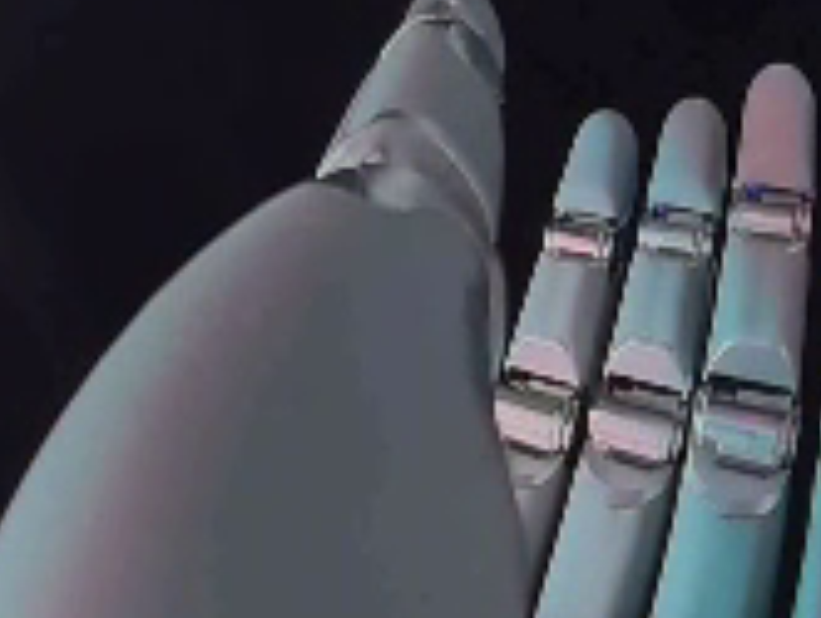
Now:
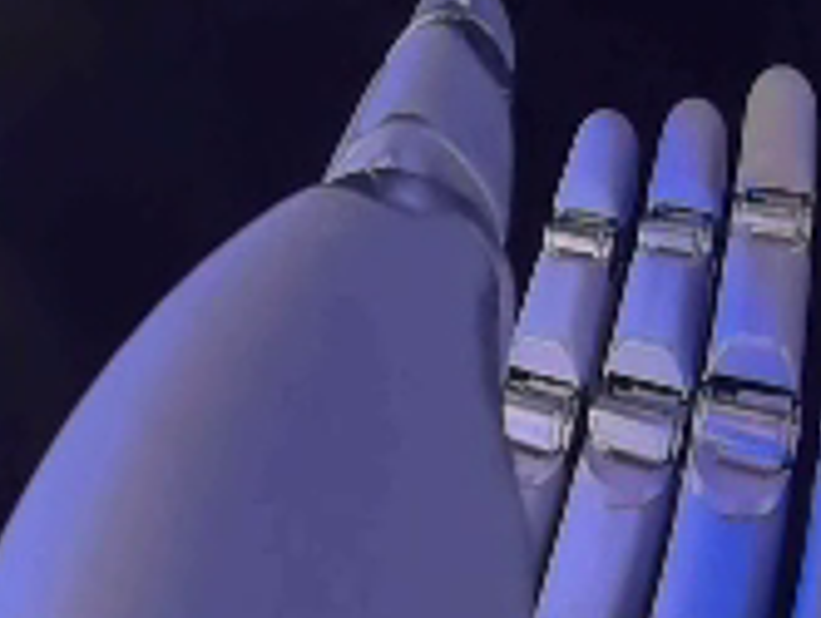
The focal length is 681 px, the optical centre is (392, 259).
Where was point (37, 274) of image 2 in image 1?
[48, 226]
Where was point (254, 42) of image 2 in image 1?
out of view
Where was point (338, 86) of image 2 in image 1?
[344, 40]
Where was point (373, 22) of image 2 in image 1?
out of view
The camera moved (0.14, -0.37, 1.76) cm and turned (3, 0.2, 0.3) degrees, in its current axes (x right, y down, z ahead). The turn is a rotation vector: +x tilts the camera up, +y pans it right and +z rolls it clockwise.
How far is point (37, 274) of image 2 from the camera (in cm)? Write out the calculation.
In image 1: (48, 226)
Lens distortion: too large to triangulate
Estimated depth ~ 72.6 cm
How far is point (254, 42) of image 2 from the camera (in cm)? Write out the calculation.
In image 1: out of view, so can't triangulate
Estimated depth ~ 69.3 cm
